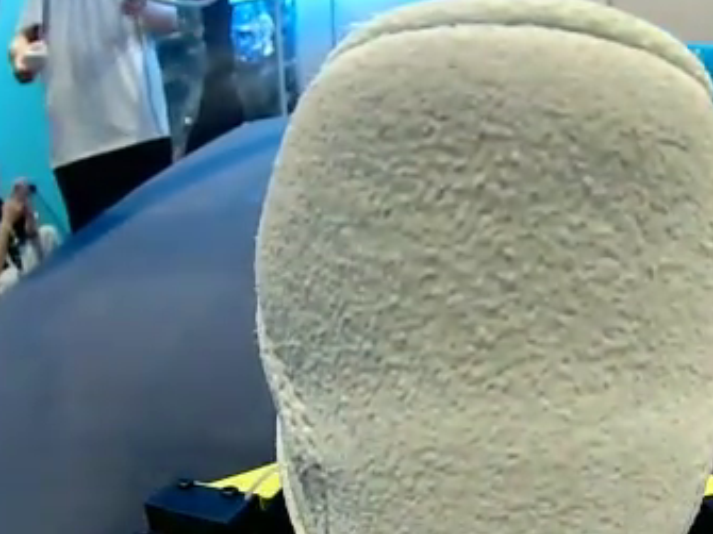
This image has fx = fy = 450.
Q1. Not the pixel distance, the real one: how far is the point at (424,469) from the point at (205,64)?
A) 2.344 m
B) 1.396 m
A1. A

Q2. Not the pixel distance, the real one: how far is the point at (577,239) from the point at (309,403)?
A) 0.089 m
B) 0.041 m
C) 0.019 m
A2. B

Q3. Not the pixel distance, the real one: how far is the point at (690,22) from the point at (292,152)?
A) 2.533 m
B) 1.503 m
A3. A

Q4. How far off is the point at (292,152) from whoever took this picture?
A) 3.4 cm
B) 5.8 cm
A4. B

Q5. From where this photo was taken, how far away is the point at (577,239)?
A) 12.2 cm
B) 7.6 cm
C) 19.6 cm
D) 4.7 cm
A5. D

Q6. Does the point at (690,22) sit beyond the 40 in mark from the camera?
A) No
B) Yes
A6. B

